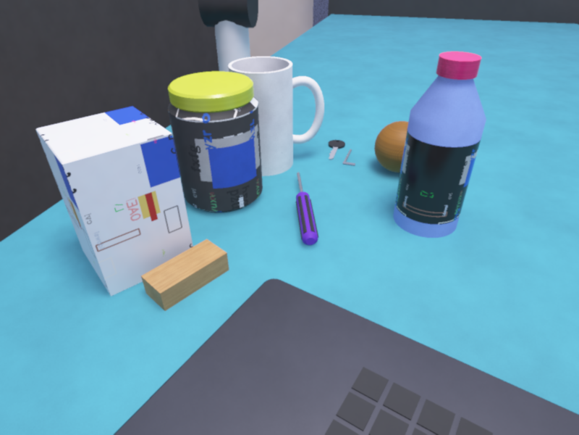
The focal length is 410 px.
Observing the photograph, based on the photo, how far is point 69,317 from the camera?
0.29 meters

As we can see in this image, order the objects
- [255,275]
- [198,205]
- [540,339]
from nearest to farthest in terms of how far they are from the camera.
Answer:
1. [540,339]
2. [255,275]
3. [198,205]

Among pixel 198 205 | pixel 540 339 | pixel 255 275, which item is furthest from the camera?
pixel 198 205

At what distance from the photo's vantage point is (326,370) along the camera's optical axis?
24.3 centimetres

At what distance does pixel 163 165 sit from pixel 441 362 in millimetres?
225

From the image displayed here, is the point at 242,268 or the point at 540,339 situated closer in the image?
the point at 540,339

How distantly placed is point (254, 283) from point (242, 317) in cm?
4.7

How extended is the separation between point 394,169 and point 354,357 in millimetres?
254

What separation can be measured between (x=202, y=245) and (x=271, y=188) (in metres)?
0.13

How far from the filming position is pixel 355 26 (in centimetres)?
120.3

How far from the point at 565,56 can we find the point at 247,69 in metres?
0.80

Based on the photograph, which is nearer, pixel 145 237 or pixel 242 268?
pixel 145 237

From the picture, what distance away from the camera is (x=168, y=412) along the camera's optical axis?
22.2 centimetres

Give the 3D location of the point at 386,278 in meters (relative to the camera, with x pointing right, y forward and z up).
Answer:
(0.077, 0.323, -0.049)

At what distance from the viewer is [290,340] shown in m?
0.26

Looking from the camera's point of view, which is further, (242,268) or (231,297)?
(242,268)

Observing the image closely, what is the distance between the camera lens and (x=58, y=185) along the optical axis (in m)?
0.31

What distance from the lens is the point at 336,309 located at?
0.28m

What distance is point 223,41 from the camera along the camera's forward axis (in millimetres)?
508

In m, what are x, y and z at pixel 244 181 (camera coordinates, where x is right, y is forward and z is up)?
(-0.043, 0.387, 0.034)

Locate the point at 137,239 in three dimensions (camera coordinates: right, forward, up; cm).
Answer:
(-11.3, 30.3, -1.6)

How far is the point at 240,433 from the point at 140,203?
0.17m

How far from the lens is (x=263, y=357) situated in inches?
9.87
